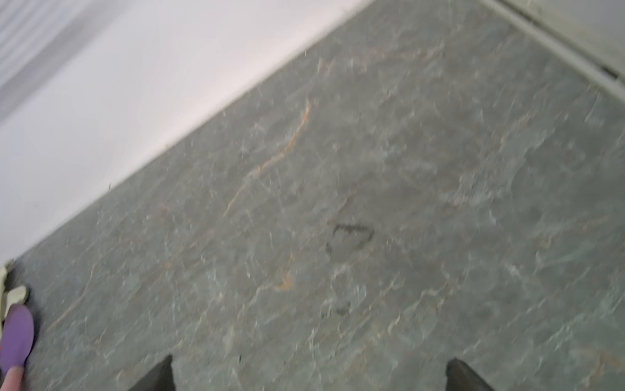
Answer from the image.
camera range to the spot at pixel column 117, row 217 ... 49.7 centimetres.
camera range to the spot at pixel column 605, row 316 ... 19.2 centimetres.
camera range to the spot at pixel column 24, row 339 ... 45.5 centimetres.
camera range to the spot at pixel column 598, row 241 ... 21.0 centimetres.
